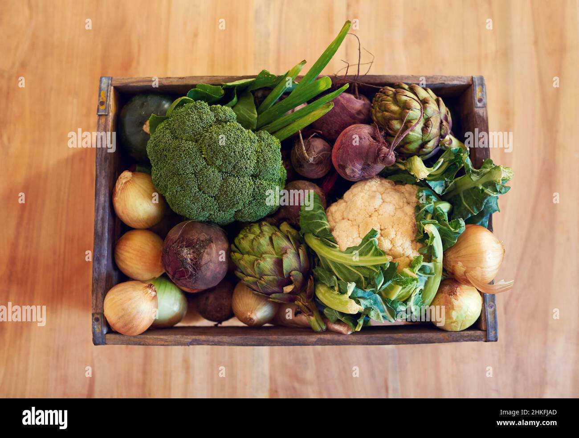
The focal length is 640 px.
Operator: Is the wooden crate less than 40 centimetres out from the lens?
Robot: no
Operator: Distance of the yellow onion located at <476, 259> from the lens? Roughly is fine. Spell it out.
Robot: eighty-two centimetres
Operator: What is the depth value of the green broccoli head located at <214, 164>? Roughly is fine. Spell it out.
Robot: eighty-one centimetres
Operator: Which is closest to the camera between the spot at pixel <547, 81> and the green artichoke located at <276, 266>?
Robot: the green artichoke located at <276, 266>
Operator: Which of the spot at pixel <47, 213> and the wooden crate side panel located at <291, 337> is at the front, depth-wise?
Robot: the wooden crate side panel located at <291, 337>
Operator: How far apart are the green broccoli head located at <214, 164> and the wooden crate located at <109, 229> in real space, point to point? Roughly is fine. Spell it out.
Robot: eighteen centimetres
